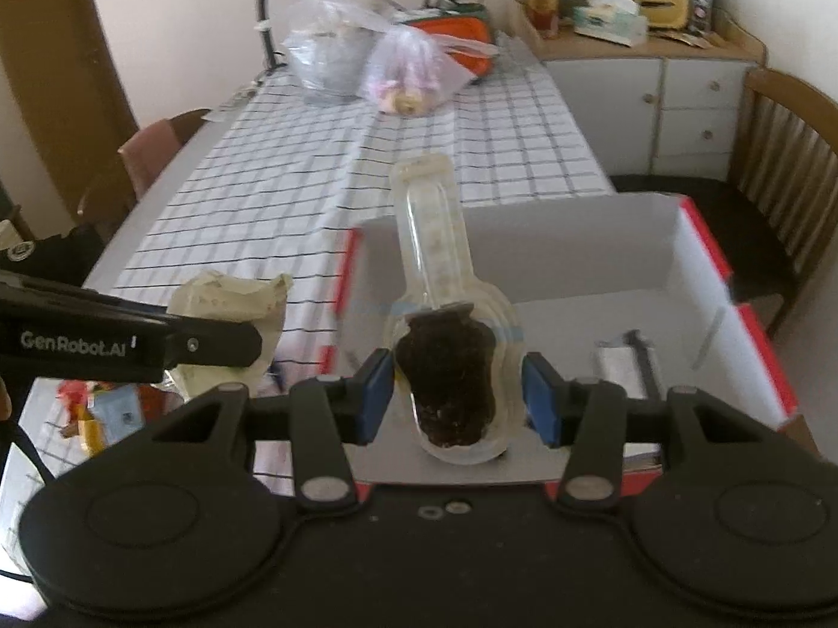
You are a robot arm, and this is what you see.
Prompt: Find the true width of the dark snack @ [446, 350]. (in mm) Spell it out.
Response: Twenty-six millimetres

Prompt: Distance from the box @ [587, 271] to the cluttered sideboard @ [657, 106]? (in mm) Spell it out.
Response: Seven hundred sixty-one millimetres

Prompt: Could you estimate how far the dark snack @ [446, 350] is from the camera? (in mm) Spell it out.
Response: One hundred thirty-eight millimetres

Prompt: Quick one: depth of the cluttered sideboard @ [657, 106]? (in mm) Spell it out.
Response: Nine hundred fifty-one millimetres

Prompt: At what distance from the camera does the box @ [587, 271] appear? (in mm) Spell it out.
Response: Three hundred eighty-nine millimetres

